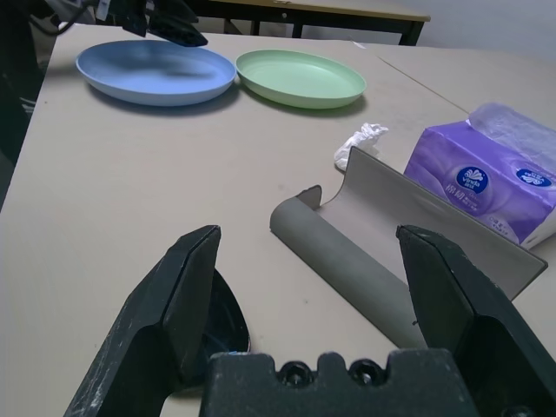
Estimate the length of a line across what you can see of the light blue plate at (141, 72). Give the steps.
Actual size ≈ 18.4 cm
Edges: (78, 68), (234, 78)
Apparent size = √((234 − 78)² + (78 − 68)²) = 156 px
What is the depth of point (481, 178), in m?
0.274
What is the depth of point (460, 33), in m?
1.492
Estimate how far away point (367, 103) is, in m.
0.508
